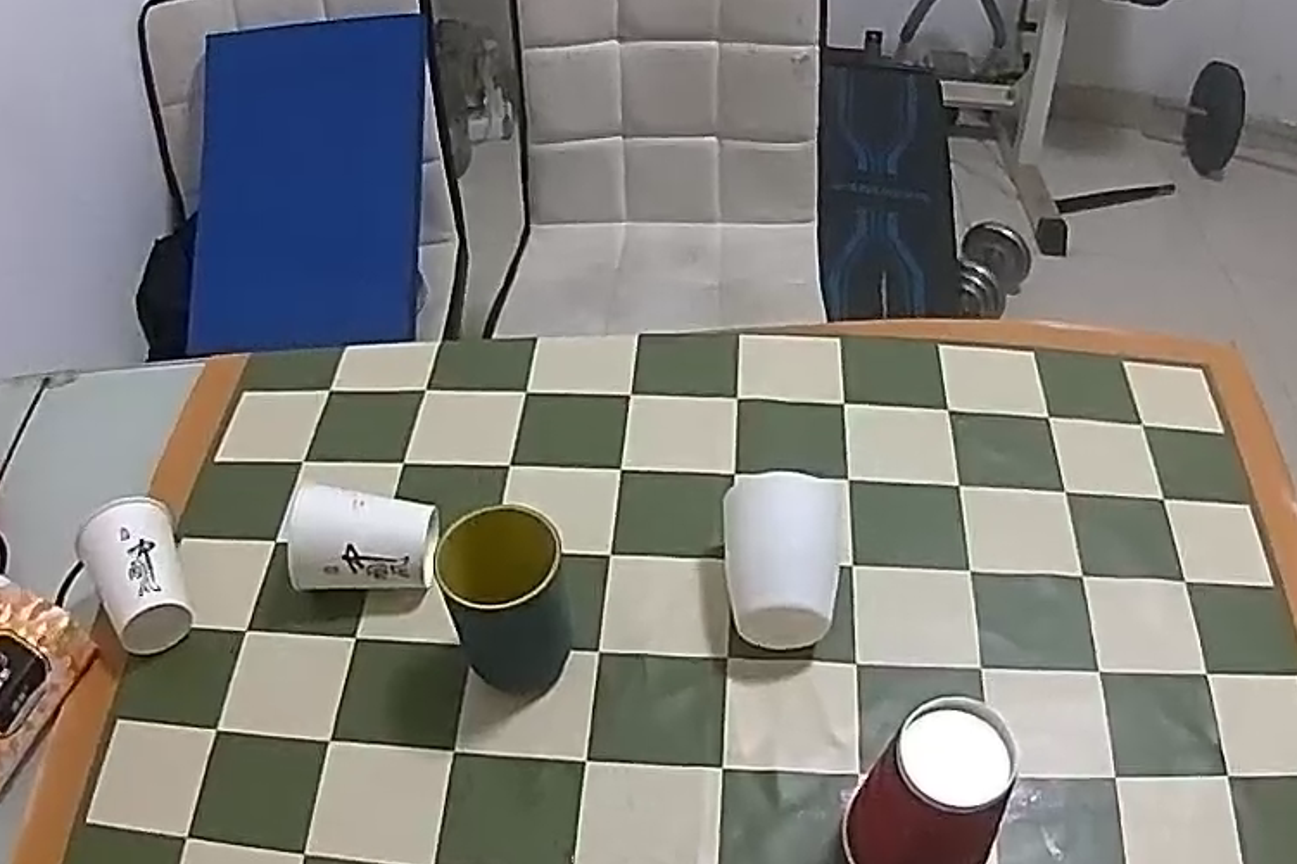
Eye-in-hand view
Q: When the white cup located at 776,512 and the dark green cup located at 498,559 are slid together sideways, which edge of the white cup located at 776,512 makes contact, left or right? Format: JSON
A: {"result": "left"}
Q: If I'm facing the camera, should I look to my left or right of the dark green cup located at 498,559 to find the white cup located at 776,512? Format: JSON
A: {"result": "left"}
